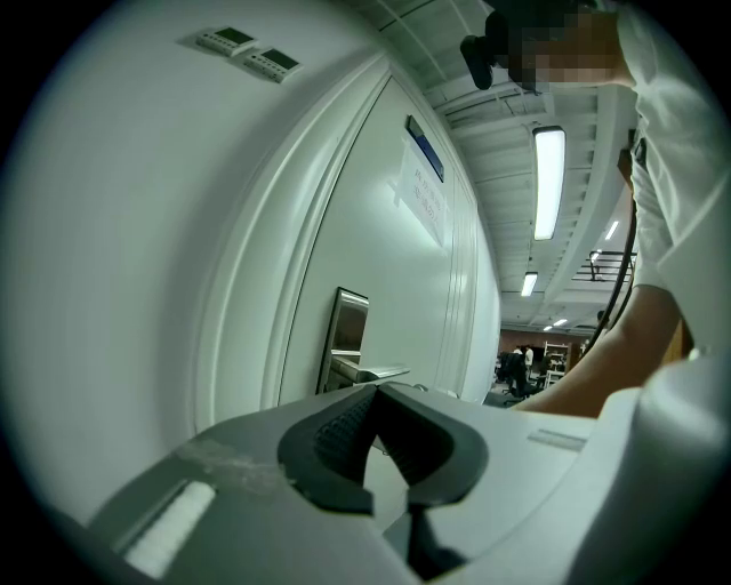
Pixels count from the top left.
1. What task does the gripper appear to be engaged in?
Approaching a door handle, possibly to open the door
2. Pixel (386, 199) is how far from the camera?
36.8 cm
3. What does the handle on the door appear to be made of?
The handle appears to be made of shiny metal.
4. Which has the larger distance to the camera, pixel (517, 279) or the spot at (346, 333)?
pixel (517, 279)
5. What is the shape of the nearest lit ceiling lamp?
A long rectangle with rounded corners
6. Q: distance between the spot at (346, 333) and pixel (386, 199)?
30.9 cm
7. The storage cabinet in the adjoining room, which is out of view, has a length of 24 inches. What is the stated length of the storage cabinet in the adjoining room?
24 inches
